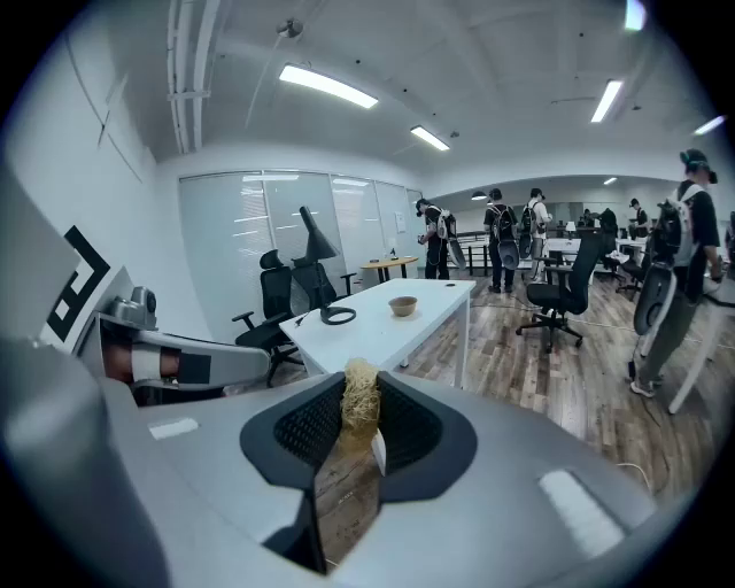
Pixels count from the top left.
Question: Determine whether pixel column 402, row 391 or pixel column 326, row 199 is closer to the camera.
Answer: pixel column 402, row 391

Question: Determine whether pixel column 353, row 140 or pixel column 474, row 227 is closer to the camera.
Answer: pixel column 353, row 140

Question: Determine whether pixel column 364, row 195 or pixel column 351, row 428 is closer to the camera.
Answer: pixel column 351, row 428

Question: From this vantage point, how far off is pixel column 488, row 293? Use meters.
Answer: 2.51

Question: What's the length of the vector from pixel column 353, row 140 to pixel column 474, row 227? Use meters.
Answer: 3.45

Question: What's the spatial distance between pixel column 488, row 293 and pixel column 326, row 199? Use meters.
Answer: 3.03

